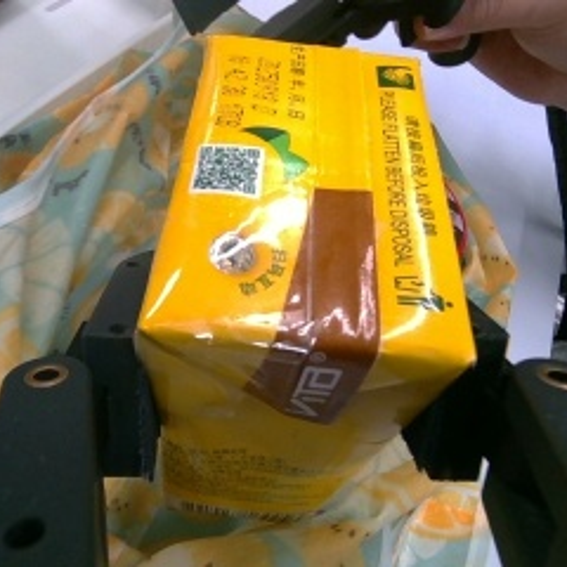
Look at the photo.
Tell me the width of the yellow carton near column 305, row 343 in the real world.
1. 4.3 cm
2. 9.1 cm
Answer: 1
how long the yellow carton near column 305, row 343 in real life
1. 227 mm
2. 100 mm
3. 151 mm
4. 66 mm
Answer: 2
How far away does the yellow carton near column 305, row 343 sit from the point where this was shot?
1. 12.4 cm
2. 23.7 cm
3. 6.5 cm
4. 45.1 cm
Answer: 3
